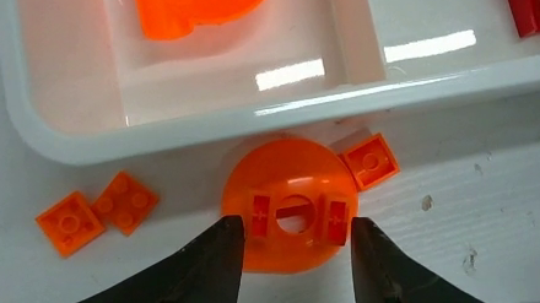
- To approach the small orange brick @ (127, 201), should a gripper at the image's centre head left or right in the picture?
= left
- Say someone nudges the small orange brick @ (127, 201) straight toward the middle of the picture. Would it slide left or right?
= right
